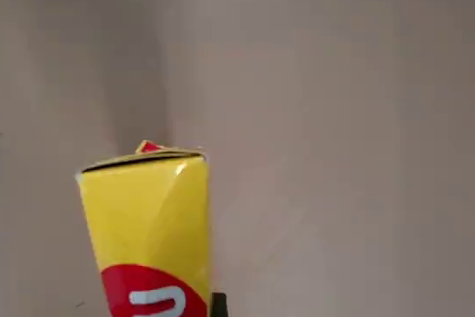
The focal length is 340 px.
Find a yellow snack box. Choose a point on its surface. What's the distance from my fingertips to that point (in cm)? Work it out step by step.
Where the fingertips would meet: pixel (181, 310), depth ≈ 15.6 cm
Yellow snack box: pixel (144, 198), depth ≈ 8.9 cm
Forward = object depth − fingertip depth = 8.9 − 15.6 = -6.7 cm
Right of the fingertips ≈ -0.6 cm
Down from the fingertips ≈ -5.1 cm
Total distance = √(forward² + right² + down²) = √((-6.7)² + (-0.6)² + (-5.1)²) = 8.4 cm
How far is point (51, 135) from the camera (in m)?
0.325
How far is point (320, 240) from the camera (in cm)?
34.5
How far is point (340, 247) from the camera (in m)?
0.346
